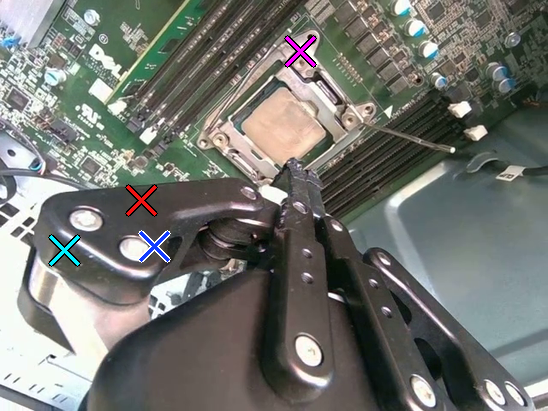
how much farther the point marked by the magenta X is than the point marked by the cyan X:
12.8cm
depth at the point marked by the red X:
8.3cm
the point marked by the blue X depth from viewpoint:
7.2cm
